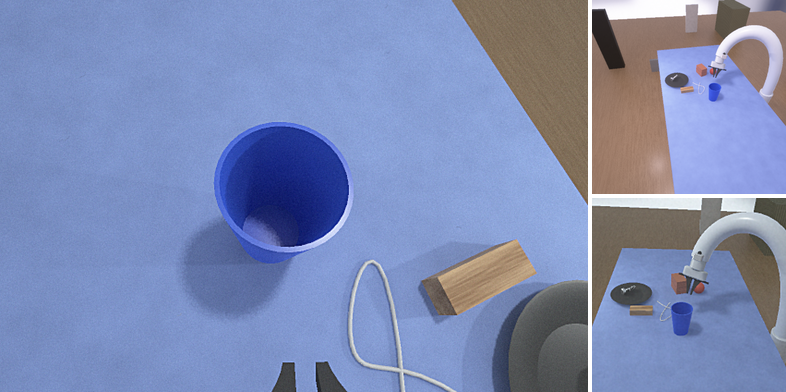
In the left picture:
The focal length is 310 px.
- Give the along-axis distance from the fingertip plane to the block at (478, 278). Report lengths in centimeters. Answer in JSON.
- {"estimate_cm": 11.9}
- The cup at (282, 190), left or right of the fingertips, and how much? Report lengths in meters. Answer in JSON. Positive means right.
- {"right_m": -0.012}
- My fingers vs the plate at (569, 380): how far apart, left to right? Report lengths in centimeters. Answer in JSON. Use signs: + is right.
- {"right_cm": 25.1}
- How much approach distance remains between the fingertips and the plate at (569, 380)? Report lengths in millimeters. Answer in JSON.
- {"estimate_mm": 119}
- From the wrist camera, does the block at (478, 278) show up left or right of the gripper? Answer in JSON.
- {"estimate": "right"}
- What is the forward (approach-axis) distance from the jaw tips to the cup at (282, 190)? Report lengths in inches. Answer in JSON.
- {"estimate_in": 4.6}
